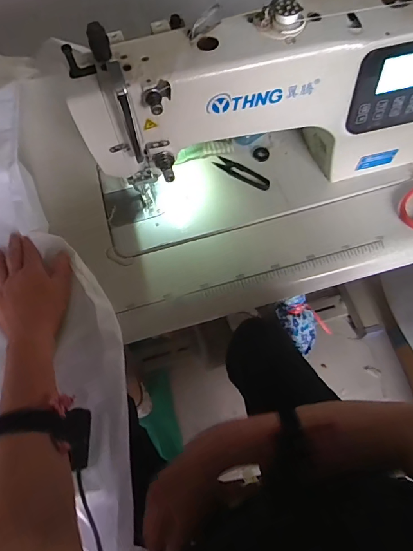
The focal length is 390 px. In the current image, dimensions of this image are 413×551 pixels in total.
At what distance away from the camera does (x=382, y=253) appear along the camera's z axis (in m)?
0.550

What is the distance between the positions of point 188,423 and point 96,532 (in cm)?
73.7

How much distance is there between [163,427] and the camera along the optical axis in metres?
1.176

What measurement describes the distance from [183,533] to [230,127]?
0.452 m

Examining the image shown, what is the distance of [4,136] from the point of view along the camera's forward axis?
0.574 metres

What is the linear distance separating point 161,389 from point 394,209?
2.901 ft

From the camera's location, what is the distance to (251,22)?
16.05 inches

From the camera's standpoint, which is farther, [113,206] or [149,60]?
[113,206]

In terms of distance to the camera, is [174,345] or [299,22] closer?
[299,22]

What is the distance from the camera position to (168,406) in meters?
1.197

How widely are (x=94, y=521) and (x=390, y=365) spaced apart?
992mm

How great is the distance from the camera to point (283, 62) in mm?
398

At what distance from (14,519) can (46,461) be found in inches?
2.17

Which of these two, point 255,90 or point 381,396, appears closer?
point 255,90

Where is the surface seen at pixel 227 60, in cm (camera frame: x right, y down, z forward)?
(2.1, -21.8, 39.6)

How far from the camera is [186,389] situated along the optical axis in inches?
47.46

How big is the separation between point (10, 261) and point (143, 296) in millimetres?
191

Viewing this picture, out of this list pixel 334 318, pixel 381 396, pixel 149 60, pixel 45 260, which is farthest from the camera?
pixel 334 318

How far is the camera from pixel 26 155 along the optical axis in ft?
2.115

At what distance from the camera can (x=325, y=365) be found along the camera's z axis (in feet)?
4.015

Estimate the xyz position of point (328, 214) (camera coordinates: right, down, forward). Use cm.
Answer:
(17.6, -8.9, 56.5)

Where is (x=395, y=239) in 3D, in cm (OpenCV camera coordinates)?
(26.6, -5.1, 55.2)

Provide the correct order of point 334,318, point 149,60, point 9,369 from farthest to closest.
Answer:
point 334,318
point 9,369
point 149,60
